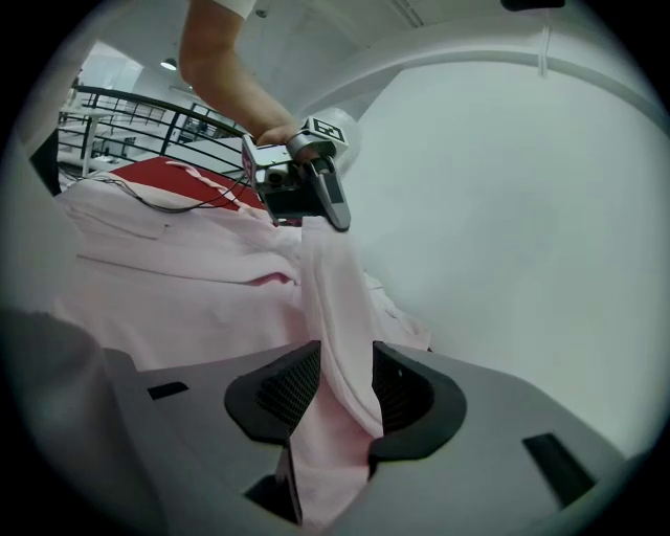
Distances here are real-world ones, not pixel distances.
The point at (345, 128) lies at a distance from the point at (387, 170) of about 33 centimeters.
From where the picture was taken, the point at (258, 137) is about 17 centimeters away.
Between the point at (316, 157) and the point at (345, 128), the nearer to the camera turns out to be the point at (316, 157).
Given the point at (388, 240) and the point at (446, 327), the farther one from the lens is the point at (388, 240).
